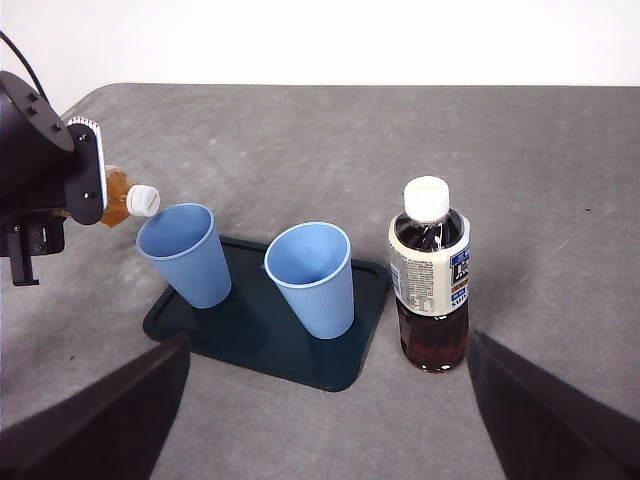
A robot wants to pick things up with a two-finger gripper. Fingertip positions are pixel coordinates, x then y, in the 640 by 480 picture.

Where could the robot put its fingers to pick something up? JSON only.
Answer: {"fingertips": [[381, 227], [479, 208]]}

